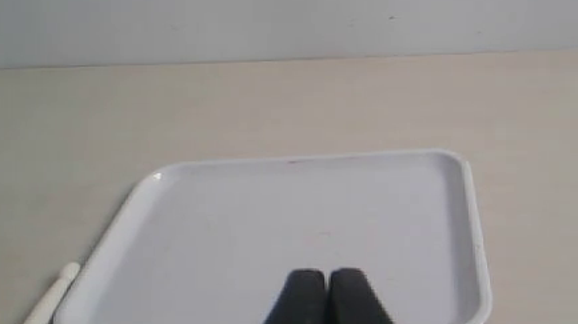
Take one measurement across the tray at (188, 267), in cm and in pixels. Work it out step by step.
Physical size ≈ 26.2 cm
Opposite edges: (92, 253), (482, 246)
Apparent size = √((482 − 92)² + (253 − 246)²) = 390 px
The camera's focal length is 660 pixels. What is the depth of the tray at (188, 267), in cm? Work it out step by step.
Depth = focal length × physical size ÷ apparent size = 660 × 26.2 ÷ 390 = 44.3 cm
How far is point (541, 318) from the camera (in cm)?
36.5
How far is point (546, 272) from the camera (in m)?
0.40
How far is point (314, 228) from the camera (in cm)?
45.6
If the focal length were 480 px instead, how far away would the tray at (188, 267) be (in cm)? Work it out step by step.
Depth = focal length × physical size ÷ apparent size = 480 × 26.2 ÷ 390 = 32.2 cm
